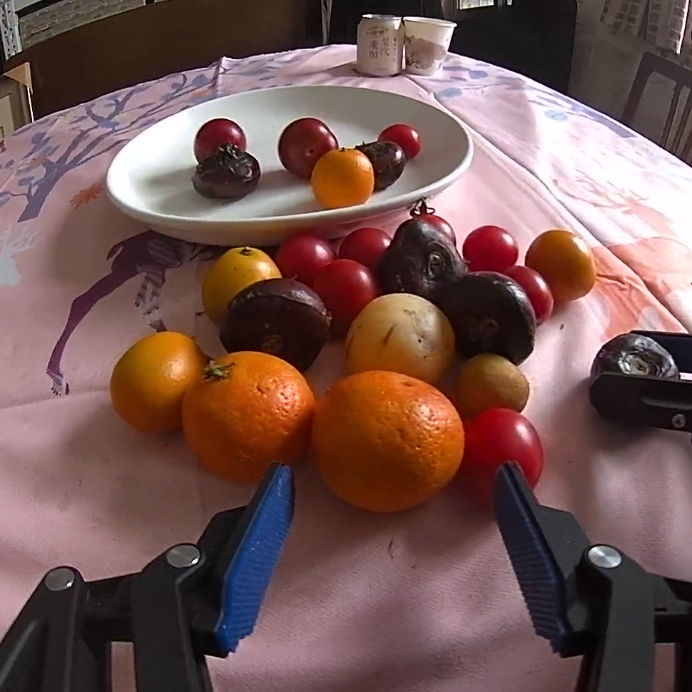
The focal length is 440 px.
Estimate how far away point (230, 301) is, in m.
0.16
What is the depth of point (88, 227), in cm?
24.8
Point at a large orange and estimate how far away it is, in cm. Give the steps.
Position in the image: (389, 439)
Edge pixels: (312, 441), (466, 441)
Span in pixels = 466 - 312 = 154 px
Actual span ≈ 4.6 cm
Depth = focal length × actual span / span in pixels = 440 × 4.6 / 154 = 13.1 cm
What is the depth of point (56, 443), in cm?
14.5
